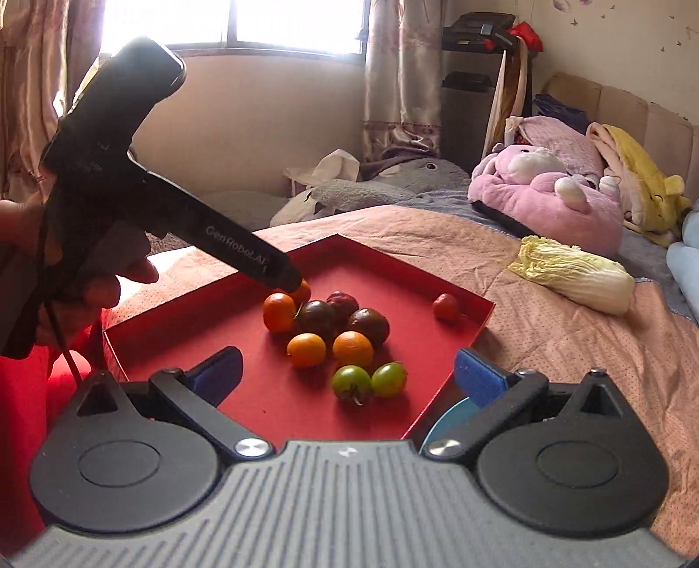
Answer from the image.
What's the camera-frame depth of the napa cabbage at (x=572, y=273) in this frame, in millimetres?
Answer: Approx. 397 mm.
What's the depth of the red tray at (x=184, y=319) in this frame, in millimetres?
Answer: Approx. 305 mm.
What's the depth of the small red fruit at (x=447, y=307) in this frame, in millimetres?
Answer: Approx. 355 mm.
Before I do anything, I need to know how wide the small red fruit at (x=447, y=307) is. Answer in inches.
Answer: Approx. 1.2 in.
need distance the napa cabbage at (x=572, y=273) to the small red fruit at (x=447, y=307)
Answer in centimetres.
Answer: Approx. 22.5 cm.
